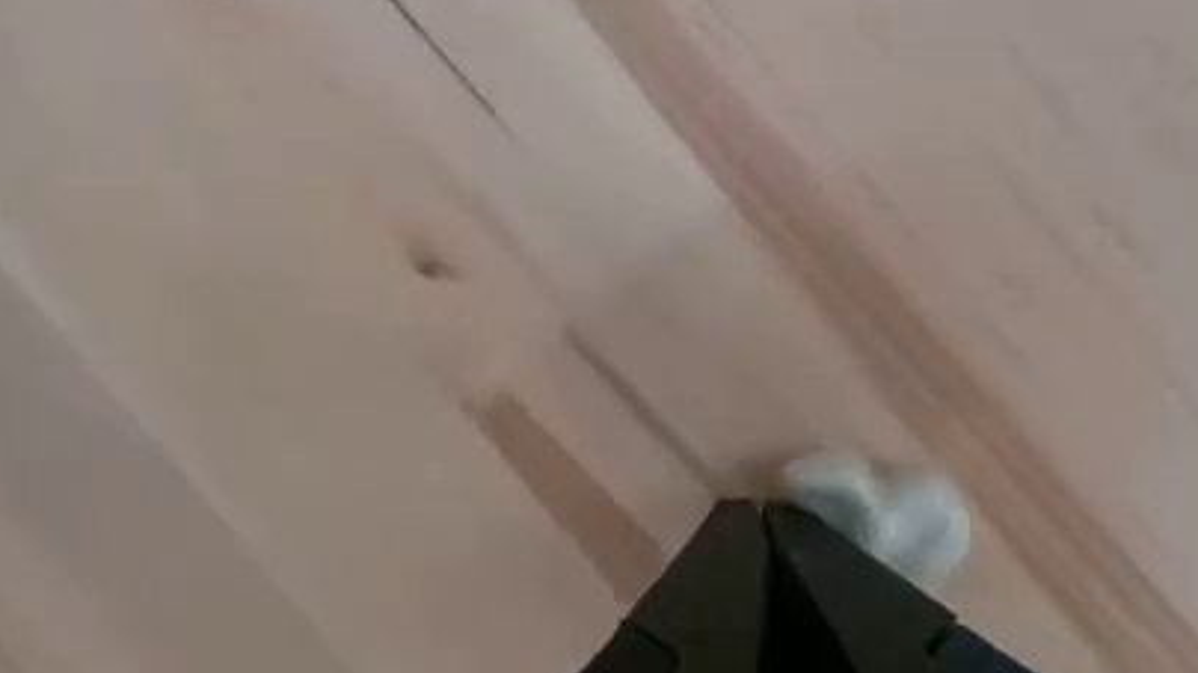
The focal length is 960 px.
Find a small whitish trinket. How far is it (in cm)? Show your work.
Pixel: (879, 517)
Opposite edges: (811, 453), (965, 554)
Size in pixels = √((965 - 811)² + (554 - 453)²) = 184 px
Actual size ≈ 2.0 cm
Distance from the camera = focal length × actual size / size in pixels = 960 × 2.0 / 184 = 10.4 cm
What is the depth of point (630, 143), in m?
0.104
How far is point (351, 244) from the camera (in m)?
0.118
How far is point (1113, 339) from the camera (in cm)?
9.6
